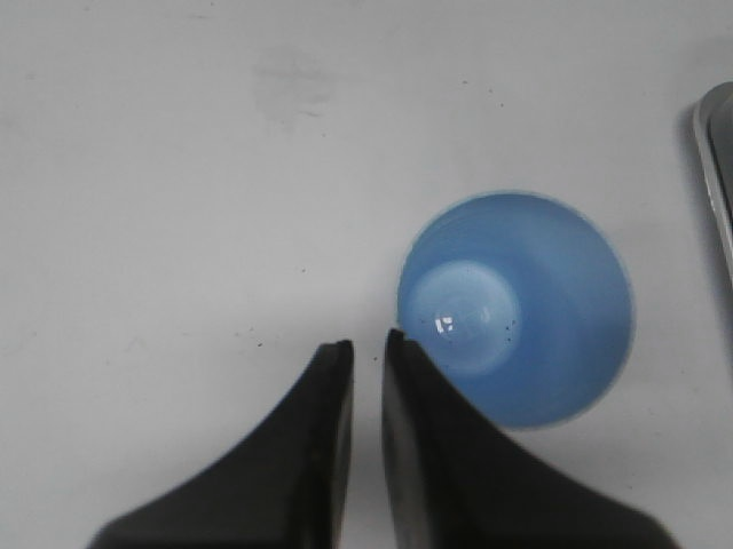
Seen from the camera, pixel [480, 367] lies at a depth of 25.1 cm.
Relative to pixel [608, 323], pixel [151, 410] is further back by 5.5 cm.
Pixel [427, 360] is at a depth of 10.6 cm.
From where the picture was taken, pixel [60, 161] is about 26.0 cm away.
Measured in 3D, the distance from pixel [480, 367] to pixel [151, 410] is 14.4 cm.
Seen from the camera, pixel [322, 149] lies at a depth of 26.8 cm.
As the crow flies, pixel [52, 119] to pixel [427, 360] is 23.7 cm.
Pixel [52, 119] lies at roughly 26.4 cm from the camera.
